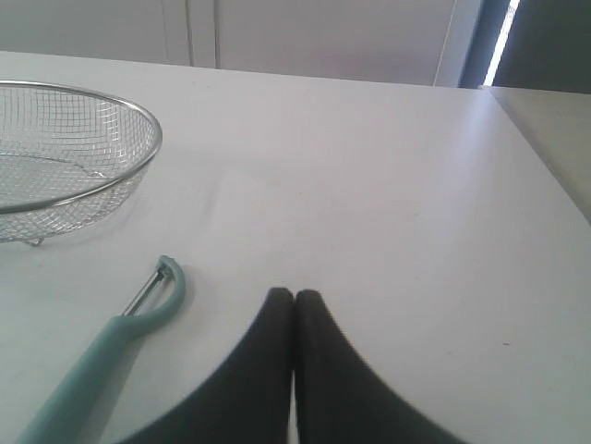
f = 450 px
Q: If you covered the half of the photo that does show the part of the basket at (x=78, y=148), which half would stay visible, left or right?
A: right
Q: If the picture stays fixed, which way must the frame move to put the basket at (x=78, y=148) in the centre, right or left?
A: left
